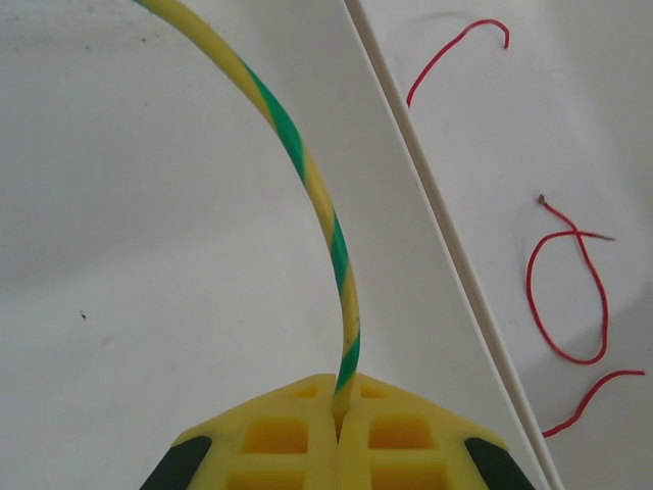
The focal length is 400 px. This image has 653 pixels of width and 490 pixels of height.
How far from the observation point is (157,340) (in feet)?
0.570

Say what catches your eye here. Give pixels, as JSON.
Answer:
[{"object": "thin wire", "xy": [338, 245]}]

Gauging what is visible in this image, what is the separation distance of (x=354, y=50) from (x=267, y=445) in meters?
0.148

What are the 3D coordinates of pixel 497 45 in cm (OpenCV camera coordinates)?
(12.9, -15.6, 30.9)

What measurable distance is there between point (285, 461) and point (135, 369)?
135 millimetres

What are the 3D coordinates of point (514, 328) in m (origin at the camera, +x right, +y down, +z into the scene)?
(0.114, 0.051, 0.248)

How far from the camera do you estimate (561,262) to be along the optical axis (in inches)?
10.91

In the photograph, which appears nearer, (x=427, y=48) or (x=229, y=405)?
(x=229, y=405)

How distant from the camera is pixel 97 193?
0.179m

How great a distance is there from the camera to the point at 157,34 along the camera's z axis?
0.209m

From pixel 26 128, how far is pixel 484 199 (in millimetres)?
253

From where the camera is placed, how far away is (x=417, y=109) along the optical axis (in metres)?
0.260

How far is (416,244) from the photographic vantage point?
0.161m

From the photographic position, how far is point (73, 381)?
159mm

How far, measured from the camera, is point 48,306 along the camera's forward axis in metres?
0.162

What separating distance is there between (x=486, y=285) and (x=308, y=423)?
0.671 ft

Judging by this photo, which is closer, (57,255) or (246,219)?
(57,255)

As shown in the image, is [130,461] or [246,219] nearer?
[130,461]
